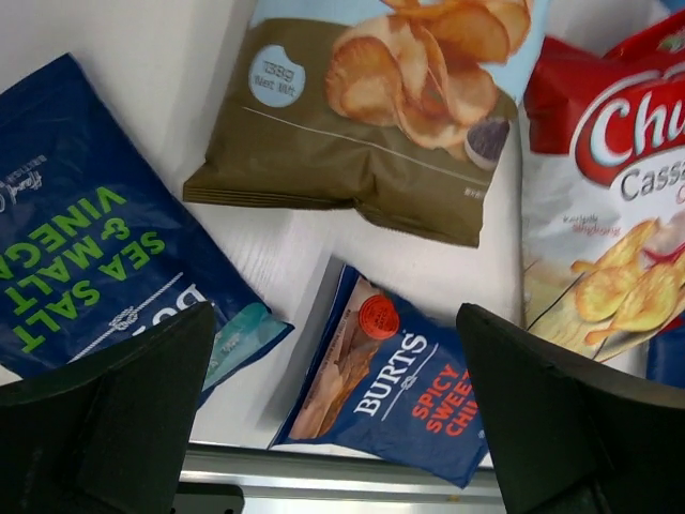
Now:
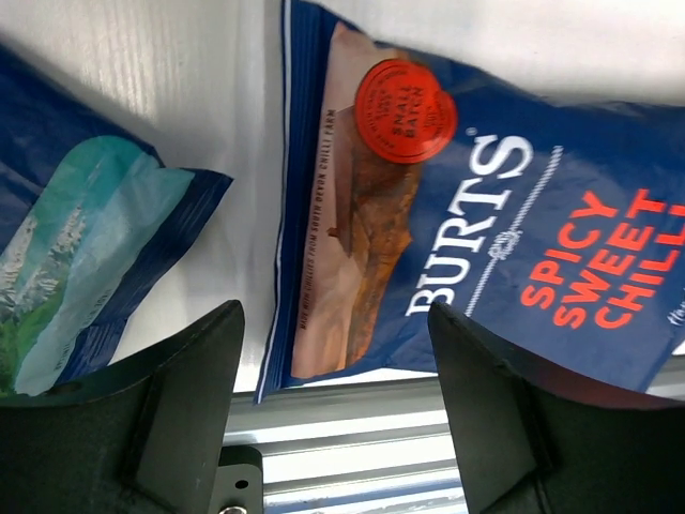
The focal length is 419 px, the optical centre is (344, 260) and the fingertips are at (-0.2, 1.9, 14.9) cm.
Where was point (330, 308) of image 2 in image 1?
[322, 400]
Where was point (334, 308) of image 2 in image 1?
[323, 401]
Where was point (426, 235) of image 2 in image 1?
[375, 371]
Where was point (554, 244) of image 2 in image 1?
[431, 386]
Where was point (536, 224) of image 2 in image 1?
[424, 375]
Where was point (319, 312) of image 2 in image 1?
[316, 401]
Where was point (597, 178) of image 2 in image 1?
[451, 359]
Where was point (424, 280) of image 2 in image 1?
[368, 393]
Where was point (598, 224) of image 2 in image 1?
[450, 380]
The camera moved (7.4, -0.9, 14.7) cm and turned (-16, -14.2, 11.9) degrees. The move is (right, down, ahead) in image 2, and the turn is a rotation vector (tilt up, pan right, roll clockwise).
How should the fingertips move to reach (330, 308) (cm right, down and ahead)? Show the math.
In image 1: (322, 400)
Lens distortion: small
Without the rotation = (322, 400) rotated by (16, 14.2, -11.9) degrees = (442, 271)
Shift in x = 442 - 330 = 112 px
Pixels from centre = 442 - 344 = 98 px
Depth = (focal length * move right - pixels from centre * move ahead) / shift = (419 * 7.4 - 98 * 14.7) / 112 = (3100.6 - 1440.6) / 112 = 1660 / 112 = 14.8 cm
Right of the camera = (x - centre x) * depth / focal length = (330 - 344) * 14.8 / 419 = -0.5 cm
Down from the camera = (y - centre y) * depth / focal length = (308 - 260) * 14.8 / 419 = 1.7 cm
Offset = (right, down, depth) - fingertips = (-0.5, 1.7, 14.8) - (-0.2, 1.9, 14.9) = (-0.3, -0.2, -0.1) cm
Is that point where the fingertips would close? yes
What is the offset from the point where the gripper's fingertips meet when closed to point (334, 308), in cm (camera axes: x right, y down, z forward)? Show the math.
In image 1: (323, 401)
Lens distortion: small
Without the rotation = (323, 401) rotated by (16, 14.2, -11.9) degrees = (443, 272)
Shift in x = 443 - 334 = 109 px
Pixels from centre = 443 - 344 = 99 px
Depth = (focal length * move right - pixels from centre * move ahead) / shift = (419 * 7.4 - 99 * 14.7) / 109 = (3100.6 - 1455.3) / 109 = 1645.3 / 109 = 15.1 cm
Right of the camera = (x - centre x) * depth / focal length = (334 - 344) * 15.1 / 419 = -0.4 cm
Down from the camera = (y - centre y) * depth / focal length = (308 - 260) * 15.1 / 419 = 1.7 cm
Offset = (right, down, depth) - fingertips = (-0.4, 1.7, 15.1) - (-0.2, 1.9, 14.9) = (-0.2, -0.2, 0.2) cm
Is that point where the fingertips would close? yes
